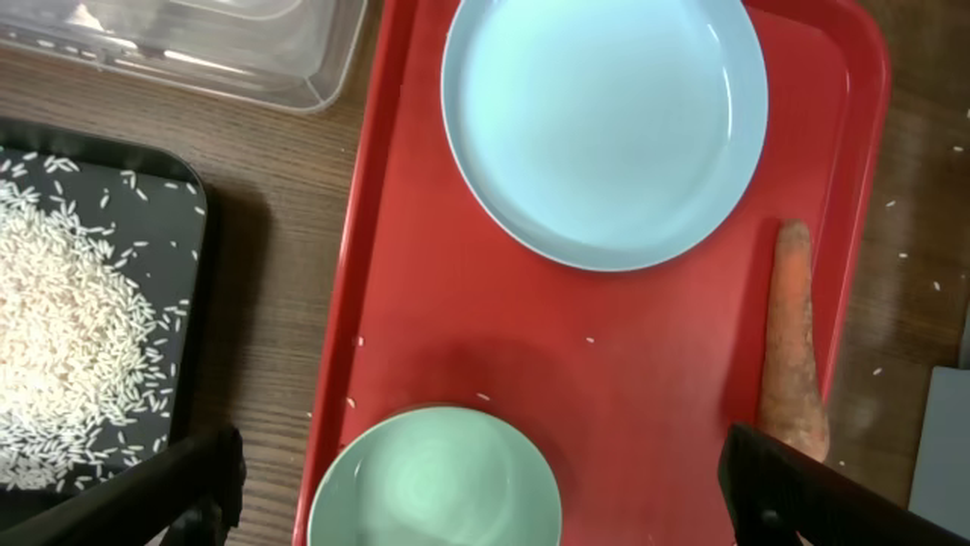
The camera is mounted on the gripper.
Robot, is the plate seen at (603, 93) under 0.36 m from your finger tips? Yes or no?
yes
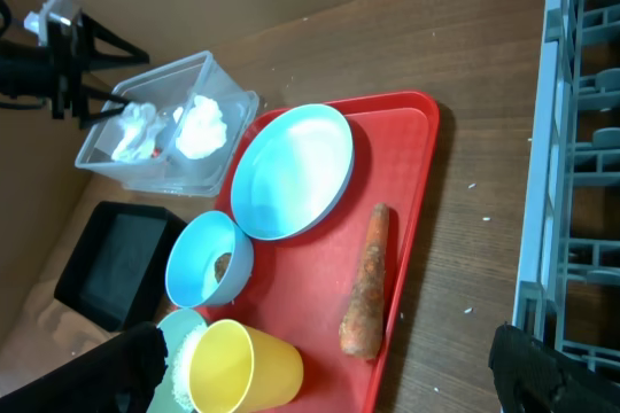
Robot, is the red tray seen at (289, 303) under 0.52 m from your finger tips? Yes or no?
yes
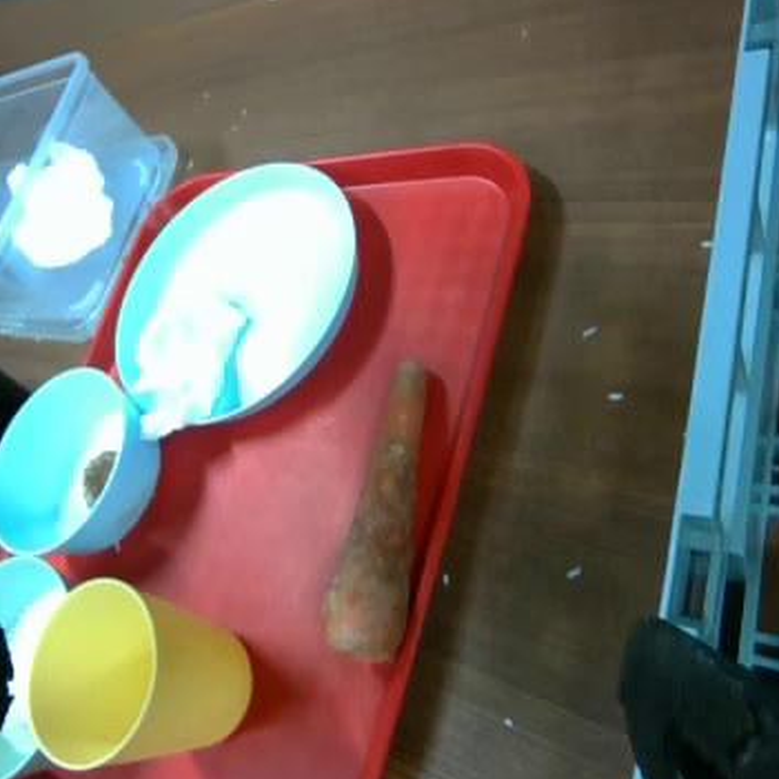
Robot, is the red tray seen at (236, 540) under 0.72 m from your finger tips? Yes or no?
yes
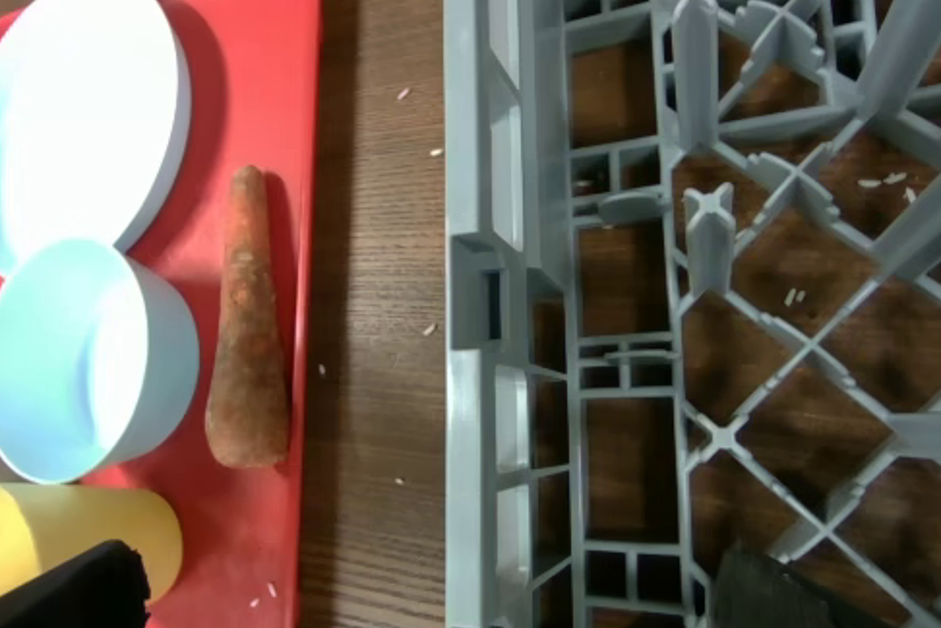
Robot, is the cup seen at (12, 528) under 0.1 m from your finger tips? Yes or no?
no
